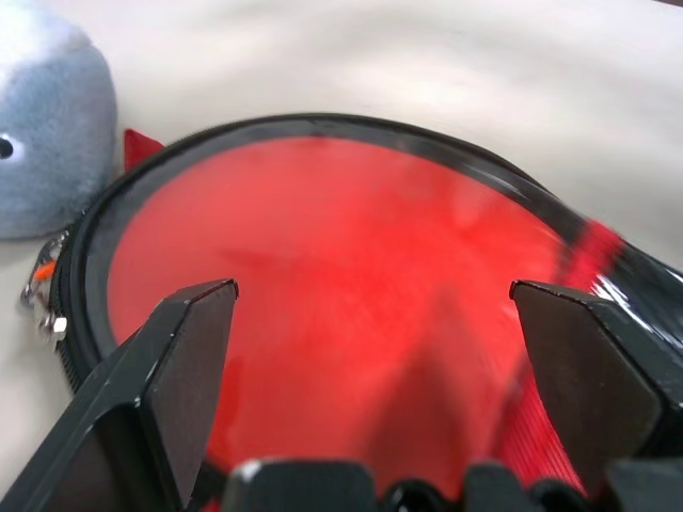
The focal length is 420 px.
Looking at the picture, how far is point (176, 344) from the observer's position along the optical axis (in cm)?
6.8

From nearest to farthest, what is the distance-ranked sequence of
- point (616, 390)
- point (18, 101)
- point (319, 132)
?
1. point (616, 390)
2. point (18, 101)
3. point (319, 132)

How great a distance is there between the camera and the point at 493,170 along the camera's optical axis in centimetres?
19.6

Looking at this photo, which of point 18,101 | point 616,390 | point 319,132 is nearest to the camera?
point 616,390

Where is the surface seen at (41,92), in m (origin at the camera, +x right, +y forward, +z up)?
(-0.109, 0.150, 0.060)

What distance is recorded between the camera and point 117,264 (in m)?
0.133

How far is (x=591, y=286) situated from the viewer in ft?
0.520

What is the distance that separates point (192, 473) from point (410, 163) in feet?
0.527

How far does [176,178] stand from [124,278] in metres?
0.052

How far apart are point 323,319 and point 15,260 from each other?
0.396 feet

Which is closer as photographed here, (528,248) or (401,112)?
(528,248)

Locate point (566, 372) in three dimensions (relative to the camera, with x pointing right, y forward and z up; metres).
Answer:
(0.043, 0.080, -0.022)

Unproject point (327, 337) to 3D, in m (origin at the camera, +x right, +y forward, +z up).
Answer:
(-0.004, 0.130, -0.025)

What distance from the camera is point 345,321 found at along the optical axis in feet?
0.445

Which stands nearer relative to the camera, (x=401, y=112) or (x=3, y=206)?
(x=3, y=206)

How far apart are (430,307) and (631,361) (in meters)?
0.082

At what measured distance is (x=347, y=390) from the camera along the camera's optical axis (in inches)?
4.70

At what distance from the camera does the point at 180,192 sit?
0.534 ft

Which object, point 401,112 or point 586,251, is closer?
point 586,251

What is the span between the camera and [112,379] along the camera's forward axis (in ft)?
0.201

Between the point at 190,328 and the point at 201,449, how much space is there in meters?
0.022

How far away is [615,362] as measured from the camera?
6.7 centimetres

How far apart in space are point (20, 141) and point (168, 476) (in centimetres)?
14.5
